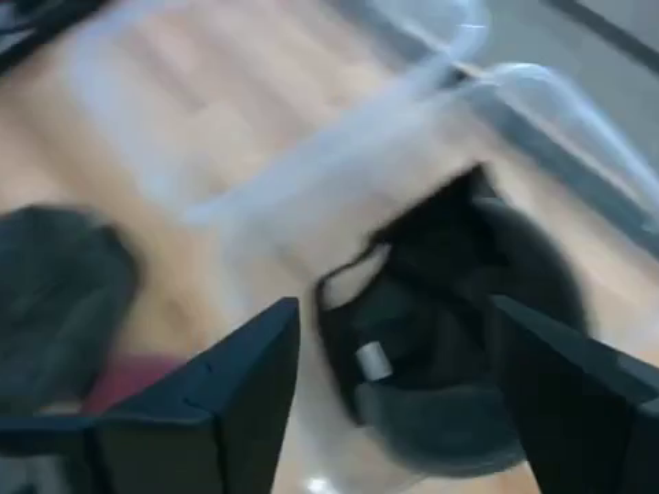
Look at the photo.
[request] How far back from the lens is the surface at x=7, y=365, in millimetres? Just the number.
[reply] 370
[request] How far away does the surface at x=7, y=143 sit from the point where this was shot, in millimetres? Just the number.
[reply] 498
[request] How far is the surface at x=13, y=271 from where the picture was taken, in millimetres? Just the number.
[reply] 390
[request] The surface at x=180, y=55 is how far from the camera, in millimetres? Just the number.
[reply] 515
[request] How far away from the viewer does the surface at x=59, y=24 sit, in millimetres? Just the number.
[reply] 535
